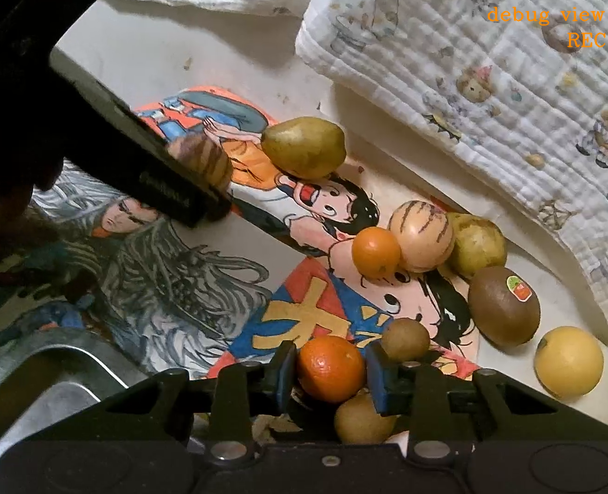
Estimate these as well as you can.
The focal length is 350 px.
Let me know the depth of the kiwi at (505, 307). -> 20.7 cm
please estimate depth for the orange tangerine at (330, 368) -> 13.7 cm
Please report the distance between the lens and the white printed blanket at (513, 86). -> 21.5 cm
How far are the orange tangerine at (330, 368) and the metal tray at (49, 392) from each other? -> 12.9 cm
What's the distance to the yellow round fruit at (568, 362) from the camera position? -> 18.6 cm
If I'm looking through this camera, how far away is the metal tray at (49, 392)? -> 11.4 cm
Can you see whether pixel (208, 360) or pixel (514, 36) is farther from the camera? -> Pixel (514, 36)
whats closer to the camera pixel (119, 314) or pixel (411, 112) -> Pixel (119, 314)
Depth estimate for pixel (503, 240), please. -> 25.1 cm
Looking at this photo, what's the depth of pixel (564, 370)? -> 18.6 cm
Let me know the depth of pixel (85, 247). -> 17.5 cm
